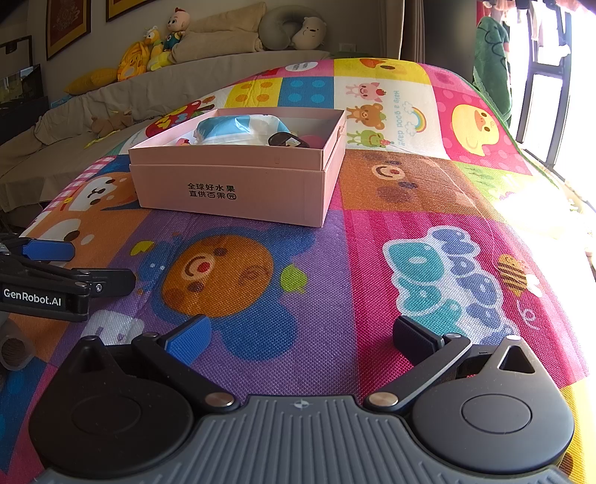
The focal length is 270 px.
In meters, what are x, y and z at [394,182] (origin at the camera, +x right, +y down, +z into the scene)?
(0.108, -0.080, 0.306)

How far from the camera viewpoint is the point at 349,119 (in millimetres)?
433

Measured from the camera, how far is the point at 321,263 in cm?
19.8

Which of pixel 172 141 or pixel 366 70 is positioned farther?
pixel 366 70

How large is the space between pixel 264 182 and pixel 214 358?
0.452 ft

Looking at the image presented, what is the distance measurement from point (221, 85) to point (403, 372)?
1.309m

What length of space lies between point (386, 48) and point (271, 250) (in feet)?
2.843

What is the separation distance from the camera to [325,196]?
221mm

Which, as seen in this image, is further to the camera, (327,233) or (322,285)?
(327,233)

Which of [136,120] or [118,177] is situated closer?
[118,177]

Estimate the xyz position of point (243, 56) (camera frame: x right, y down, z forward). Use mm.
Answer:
(-259, -861, 990)

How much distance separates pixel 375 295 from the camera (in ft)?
0.568

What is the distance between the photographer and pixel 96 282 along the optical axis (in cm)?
13.9

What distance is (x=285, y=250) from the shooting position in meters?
0.209

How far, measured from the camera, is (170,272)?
189mm

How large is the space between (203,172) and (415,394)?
0.731 ft

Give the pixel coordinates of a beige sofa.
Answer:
[112, 97]

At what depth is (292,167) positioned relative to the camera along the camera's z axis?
203 mm

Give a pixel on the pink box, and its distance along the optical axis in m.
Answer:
[238, 186], 0.222 m
